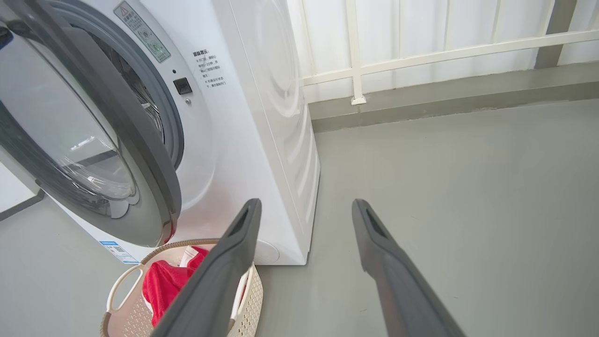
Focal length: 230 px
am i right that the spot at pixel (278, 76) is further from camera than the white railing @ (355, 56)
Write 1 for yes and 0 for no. 0
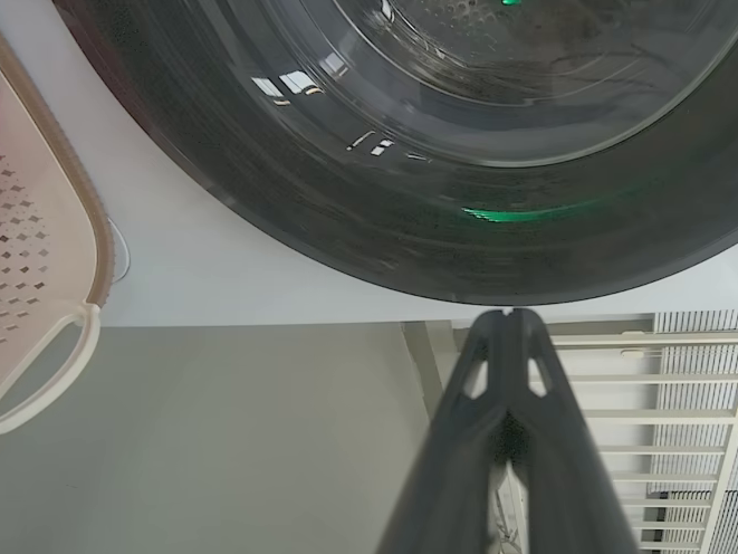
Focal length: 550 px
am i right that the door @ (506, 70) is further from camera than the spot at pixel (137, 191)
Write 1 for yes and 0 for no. 0
